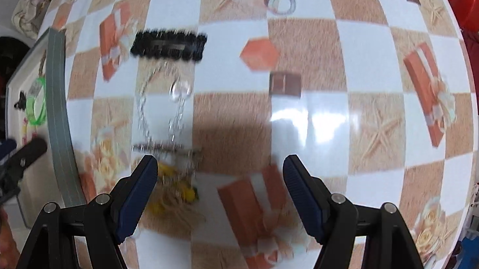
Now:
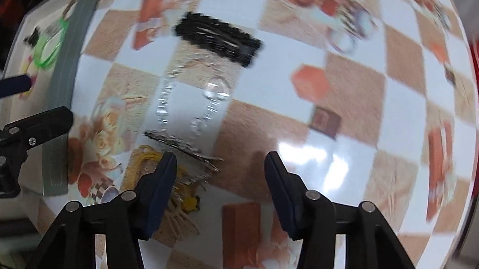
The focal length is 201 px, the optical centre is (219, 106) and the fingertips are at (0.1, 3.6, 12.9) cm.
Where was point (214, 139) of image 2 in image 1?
[191, 132]
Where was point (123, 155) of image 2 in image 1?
[125, 172]
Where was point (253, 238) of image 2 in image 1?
[255, 211]
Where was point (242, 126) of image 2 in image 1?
[210, 114]
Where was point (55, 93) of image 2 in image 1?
[55, 141]
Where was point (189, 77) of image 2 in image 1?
[155, 88]
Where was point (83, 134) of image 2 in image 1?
[90, 166]
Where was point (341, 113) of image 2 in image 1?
[298, 71]
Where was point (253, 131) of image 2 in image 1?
[221, 114]
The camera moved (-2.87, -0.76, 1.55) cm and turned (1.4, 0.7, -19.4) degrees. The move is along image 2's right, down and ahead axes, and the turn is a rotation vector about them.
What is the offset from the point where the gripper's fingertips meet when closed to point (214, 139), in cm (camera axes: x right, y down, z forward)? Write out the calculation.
Match in image 1: (191, 132)
Lens distortion: small
Corrected for the turn = (191, 132) rotated by (-1.4, -0.7, 19.4) degrees = (181, 126)
Disparity in x = 181 - 214 = -33 px
Pixels from centre = 181 - 219 = -38 px
Depth = (focal length * move right - pixels from centre * move ahead) / disparity = (201 * (-2.87) - (-38) * 1.55) / (-33) = (-576.87 - (-58.9)) / (-33) = -517.97 / (-33) = 15.7 cm
Right of the camera = (x - centre x) * depth / focal length = (214 - 219) * 15.7 / 201 = -0.4 cm
Down from the camera = (y - centre y) * depth / focal length = (139 - 106) * 15.7 / 201 = 2.6 cm
Offset = (right, down, depth) - fingertips = (-0.4, 2.6, 15.7) - (0.1, 3.6, 12.9) = (-0.5, -1.0, 2.8) cm
Between the fingers? no
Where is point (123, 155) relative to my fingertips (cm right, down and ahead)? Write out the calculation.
Match in image 1: (125, 172)
Lens distortion: too large to triangulate
Depth ≈ 15.8 cm
Right of the camera ≈ -8.4 cm
Down from the camera ≈ 4.3 cm
Offset = (right, down, depth) - fingertips = (-8.4, 4.3, 15.8) - (0.1, 3.6, 12.9) = (-8.5, 0.7, 2.9) cm
Between the fingers? no
